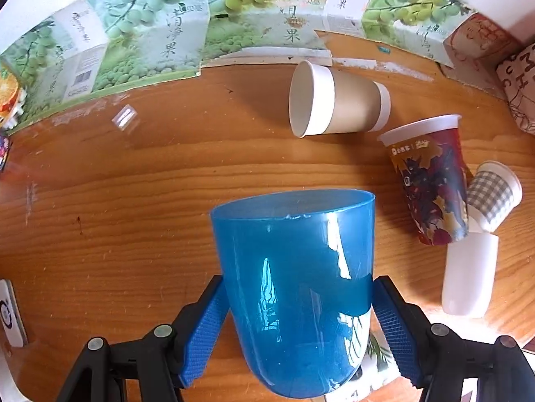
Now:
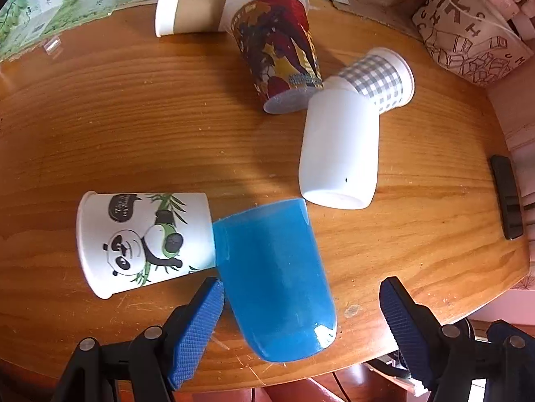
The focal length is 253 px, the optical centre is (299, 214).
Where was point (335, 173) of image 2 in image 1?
[472, 308]
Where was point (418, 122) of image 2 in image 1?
hidden
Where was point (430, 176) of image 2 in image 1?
[510, 258]
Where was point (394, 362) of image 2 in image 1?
hidden
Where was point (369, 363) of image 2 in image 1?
hidden
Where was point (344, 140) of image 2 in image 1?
[478, 278]
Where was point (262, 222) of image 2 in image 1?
hidden
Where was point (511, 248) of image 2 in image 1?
out of view
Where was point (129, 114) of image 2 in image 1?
hidden
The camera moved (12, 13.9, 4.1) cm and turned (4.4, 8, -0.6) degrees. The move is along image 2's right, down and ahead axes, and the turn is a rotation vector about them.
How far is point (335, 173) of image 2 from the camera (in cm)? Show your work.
Same point in image 1: (472, 308)
Lens distortion: too large to triangulate
Estimated depth ≈ 17.6 cm
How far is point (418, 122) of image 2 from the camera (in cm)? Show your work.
Same point in image 1: hidden, so can't triangulate
Estimated depth ≈ 28.9 cm
